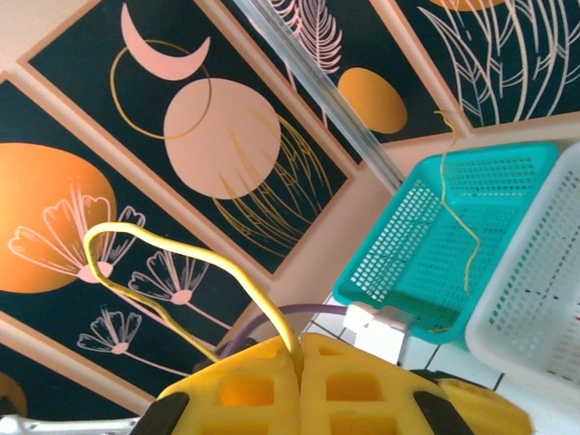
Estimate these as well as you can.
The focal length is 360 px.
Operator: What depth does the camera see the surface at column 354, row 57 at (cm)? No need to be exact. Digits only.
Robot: 71
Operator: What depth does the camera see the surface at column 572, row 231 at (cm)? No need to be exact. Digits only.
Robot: 48
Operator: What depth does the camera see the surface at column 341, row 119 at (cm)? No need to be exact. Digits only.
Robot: 86
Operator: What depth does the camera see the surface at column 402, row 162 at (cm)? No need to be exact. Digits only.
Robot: 90
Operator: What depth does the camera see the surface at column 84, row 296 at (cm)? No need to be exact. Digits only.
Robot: 66
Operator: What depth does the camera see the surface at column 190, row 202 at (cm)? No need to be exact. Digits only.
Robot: 74
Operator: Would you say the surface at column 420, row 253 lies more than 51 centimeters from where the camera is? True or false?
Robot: True
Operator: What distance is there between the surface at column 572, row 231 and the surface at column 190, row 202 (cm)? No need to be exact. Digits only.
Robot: 64
